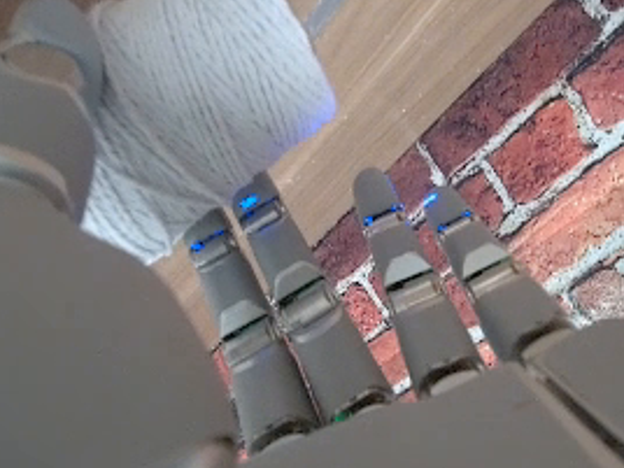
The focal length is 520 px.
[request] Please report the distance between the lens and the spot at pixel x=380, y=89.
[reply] 416 millimeters, roughly.
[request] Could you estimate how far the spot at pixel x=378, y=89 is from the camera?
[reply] 413 millimeters from the camera.
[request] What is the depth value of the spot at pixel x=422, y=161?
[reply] Approximately 565 millimeters.
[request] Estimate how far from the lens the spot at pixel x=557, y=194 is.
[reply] About 482 millimeters from the camera.
